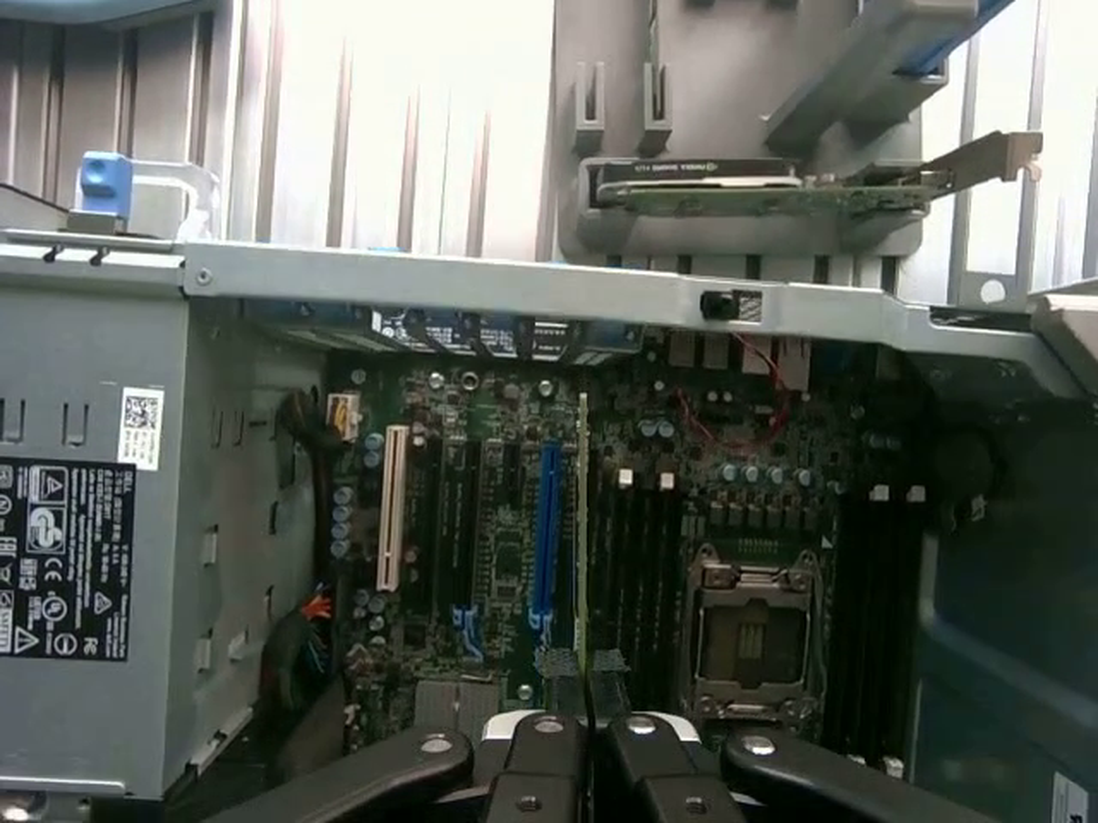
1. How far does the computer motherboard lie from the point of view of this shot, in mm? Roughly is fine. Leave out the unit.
364
